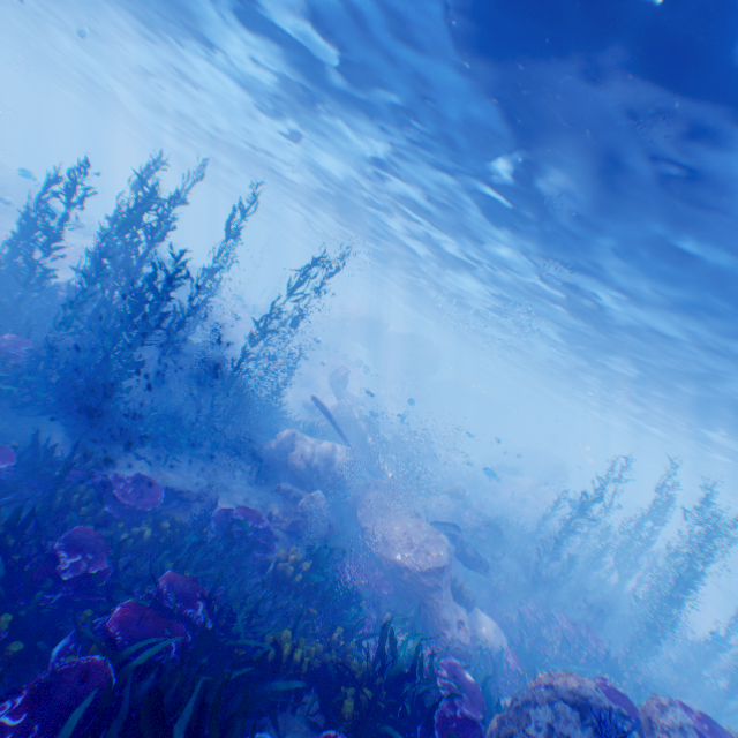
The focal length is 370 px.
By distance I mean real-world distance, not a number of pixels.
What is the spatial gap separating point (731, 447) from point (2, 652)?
118 feet

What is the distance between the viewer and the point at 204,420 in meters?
12.5

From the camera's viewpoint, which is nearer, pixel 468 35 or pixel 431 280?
pixel 468 35

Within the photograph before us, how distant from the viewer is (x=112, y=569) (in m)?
6.26

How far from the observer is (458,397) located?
54344 millimetres

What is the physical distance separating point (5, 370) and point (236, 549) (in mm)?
7311

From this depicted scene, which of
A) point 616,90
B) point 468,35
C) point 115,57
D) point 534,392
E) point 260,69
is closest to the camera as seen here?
point 616,90

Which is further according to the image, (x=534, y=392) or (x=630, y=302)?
(x=534, y=392)

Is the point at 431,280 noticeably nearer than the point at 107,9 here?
No

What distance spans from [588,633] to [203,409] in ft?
51.7

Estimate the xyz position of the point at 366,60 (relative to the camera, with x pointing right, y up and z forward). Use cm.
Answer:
(-8, 873, 1045)

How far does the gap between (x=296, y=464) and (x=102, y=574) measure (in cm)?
714

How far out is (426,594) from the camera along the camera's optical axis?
10125mm

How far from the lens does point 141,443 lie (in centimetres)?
1045

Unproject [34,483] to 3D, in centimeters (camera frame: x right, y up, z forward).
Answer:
(-701, -240, 772)

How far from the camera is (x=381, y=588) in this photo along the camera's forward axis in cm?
1052

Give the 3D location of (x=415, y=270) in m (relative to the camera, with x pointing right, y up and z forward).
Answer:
(3.74, 7.89, 29.53)

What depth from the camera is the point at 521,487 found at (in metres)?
30.0

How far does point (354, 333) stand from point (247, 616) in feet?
115

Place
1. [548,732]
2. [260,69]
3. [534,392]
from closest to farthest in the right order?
[548,732]
[260,69]
[534,392]

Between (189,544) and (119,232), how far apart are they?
800 centimetres

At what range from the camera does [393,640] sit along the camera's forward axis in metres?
6.33

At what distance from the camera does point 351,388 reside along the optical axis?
33875mm
